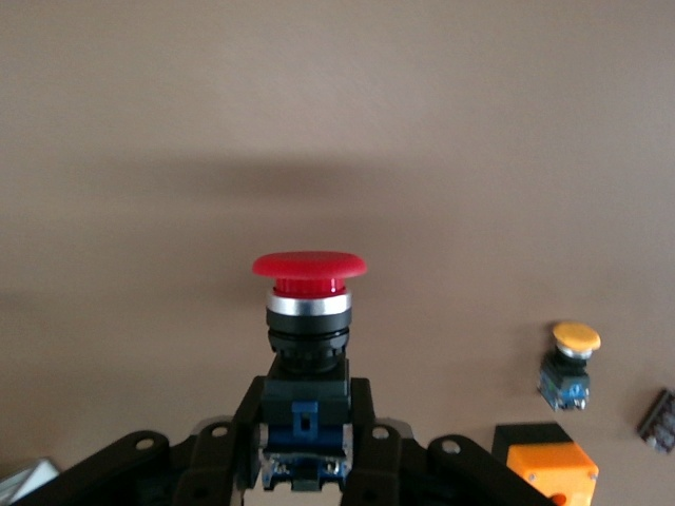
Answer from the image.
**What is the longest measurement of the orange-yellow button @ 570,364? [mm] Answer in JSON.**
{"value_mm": 87}

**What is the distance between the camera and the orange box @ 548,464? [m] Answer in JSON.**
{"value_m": 0.378}

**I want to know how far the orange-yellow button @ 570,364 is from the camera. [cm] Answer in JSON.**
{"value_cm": 37.8}

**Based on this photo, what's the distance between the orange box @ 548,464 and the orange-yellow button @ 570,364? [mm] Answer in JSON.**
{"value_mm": 96}

